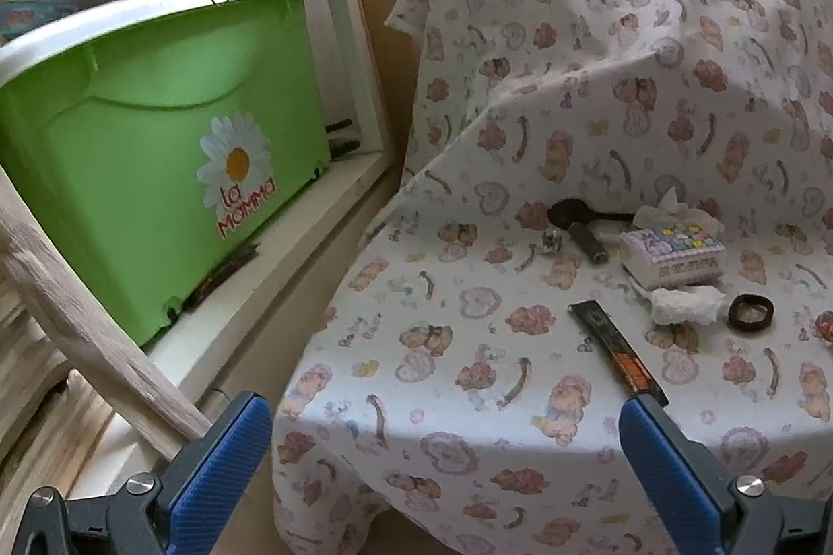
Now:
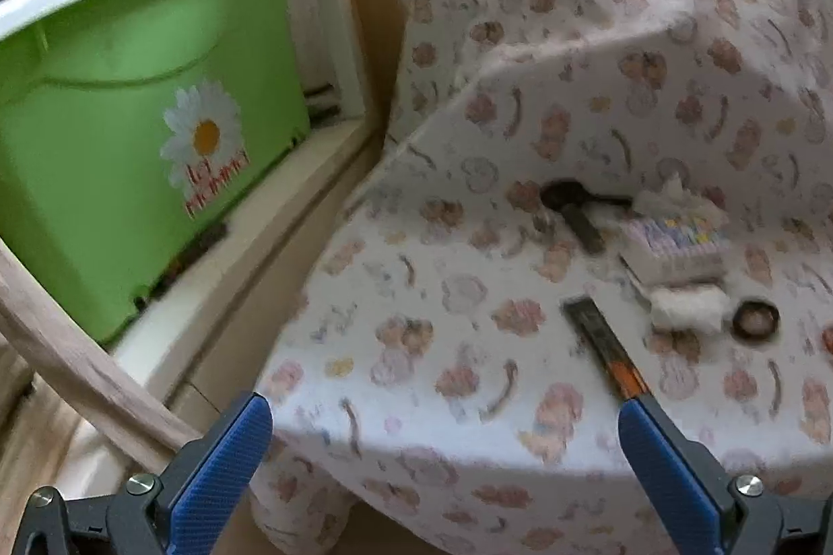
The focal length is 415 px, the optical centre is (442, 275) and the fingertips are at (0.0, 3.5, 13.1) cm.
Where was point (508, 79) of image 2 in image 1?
[515, 108]
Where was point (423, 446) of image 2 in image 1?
[445, 432]
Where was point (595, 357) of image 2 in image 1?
[602, 350]
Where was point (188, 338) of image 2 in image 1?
[218, 348]
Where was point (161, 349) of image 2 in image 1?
[192, 357]
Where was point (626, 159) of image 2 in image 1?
[625, 178]
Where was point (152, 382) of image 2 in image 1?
[184, 386]
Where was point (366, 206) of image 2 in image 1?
[387, 229]
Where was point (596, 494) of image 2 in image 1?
[608, 474]
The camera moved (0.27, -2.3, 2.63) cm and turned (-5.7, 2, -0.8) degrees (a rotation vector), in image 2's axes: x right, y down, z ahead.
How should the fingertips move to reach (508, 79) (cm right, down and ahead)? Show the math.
Same point in image 1: (515, 108)
Lens distortion: too large to triangulate
Depth ≈ 29.1 cm
Right of the camera ≈ 5.1 cm
Down from the camera ≈ -15.1 cm
Offset = (right, down, depth) - fingertips = (5.1, -15.1, 29.1) - (0.0, 3.5, 13.1) = (5.1, -18.6, 16.0) cm
Between the fingers? no
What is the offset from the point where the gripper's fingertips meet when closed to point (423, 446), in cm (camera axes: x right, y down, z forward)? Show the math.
Same point in image 1: (445, 432)
Lens distortion: small
Corrected for the turn = (445, 432) rotated by (5.7, -2, 0.8) degrees = (429, 386)
Disparity in y = 386 - 446 = -60 px
Pixels from centre = 386 - 275 = 111 px
Depth = (focal length · move down - pixels from centre · move ahead) / disparity = (415 · (-2.3) - 111 · 2.63) / (-60) = (-954.5 - 291.93) / (-60) = -1246.43 / (-60) = 20.8 cm
Right of the camera ≈ -1.0 cm
Down from the camera ≈ 9.1 cm
Offset = (right, down, depth) - fingertips = (-1.0, 9.1, 20.8) - (0.0, 3.5, 13.1) = (-1.0, 5.6, 7.7) cm
Between the fingers? no
